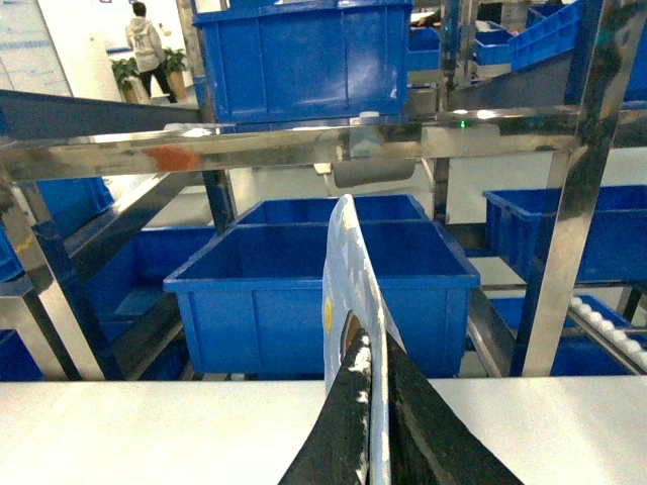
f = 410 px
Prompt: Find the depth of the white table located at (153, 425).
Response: 528 mm, roughly.

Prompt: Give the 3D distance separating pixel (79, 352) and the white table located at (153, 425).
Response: They're about 166 mm apart.

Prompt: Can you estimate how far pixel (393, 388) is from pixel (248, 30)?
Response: roughly 690 mm

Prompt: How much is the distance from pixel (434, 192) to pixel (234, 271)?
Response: Straight line: 573 mm.

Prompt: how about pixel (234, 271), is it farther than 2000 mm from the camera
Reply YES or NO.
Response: NO

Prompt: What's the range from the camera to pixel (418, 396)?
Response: About 73 mm.

